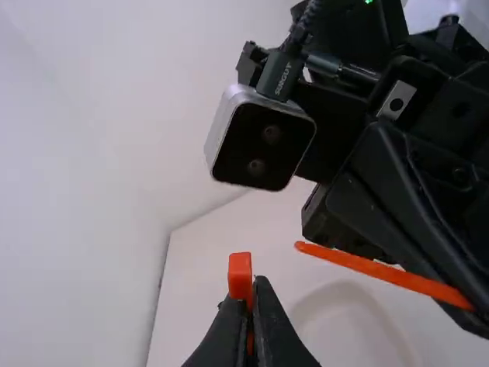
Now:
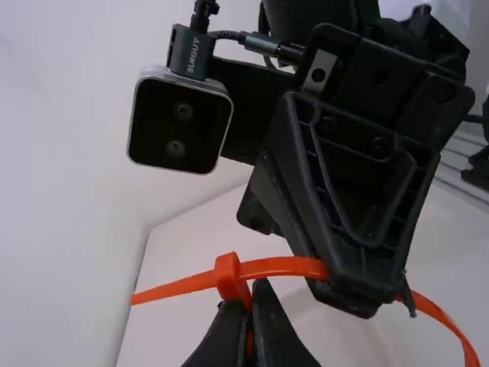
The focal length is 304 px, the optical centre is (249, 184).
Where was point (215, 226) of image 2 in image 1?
[234, 228]
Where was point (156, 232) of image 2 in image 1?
[177, 234]
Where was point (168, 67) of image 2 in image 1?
moved
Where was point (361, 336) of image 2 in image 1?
[380, 334]
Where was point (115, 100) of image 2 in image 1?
[138, 108]
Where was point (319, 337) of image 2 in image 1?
[339, 334]
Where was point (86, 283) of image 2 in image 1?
[116, 283]
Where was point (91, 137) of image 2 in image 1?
[116, 144]
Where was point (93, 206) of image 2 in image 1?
[119, 209]
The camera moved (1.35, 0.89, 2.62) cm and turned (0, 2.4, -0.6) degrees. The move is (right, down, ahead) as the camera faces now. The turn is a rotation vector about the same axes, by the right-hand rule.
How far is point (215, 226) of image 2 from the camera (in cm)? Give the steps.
Same point in image 1: (234, 228)
Lens distortion: small
Without the rotation = (234, 228) rotated by (0, -2.4, 0.6) degrees = (221, 228)
Disparity in x = 221 - 215 = 6 px, too small to triangulate
Estimated depth ≈ 80.6 cm
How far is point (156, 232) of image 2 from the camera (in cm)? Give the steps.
Same point in image 1: (177, 234)
Lens distortion: small
Without the rotation = (177, 234) rotated by (0, -2.4, 0.6) degrees = (163, 234)
Disparity in x = 163 - 156 = 7 px, too small to triangulate
Estimated depth ≈ 92.9 cm
